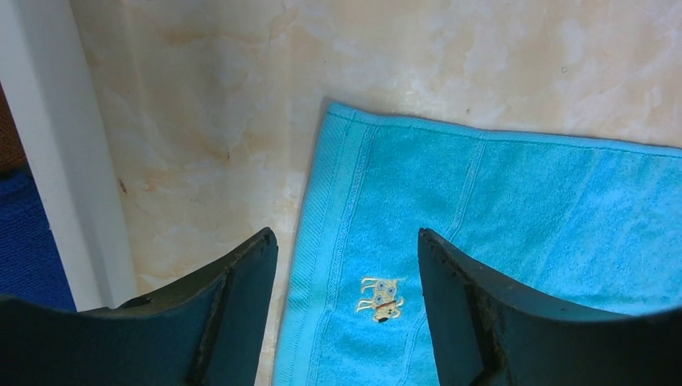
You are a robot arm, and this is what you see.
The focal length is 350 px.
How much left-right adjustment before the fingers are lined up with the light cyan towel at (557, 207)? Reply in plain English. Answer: Seen from the wrist camera, the light cyan towel at (557, 207) is offset from the fingertips by 15 centimeters right.
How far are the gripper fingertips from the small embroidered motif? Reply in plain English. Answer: The small embroidered motif is located 12 centimeters from the end effector's fingertips.
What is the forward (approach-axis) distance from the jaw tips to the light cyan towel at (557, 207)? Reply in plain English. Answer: The approach-axis offset between the TCP and the light cyan towel at (557, 207) is 7 centimeters.
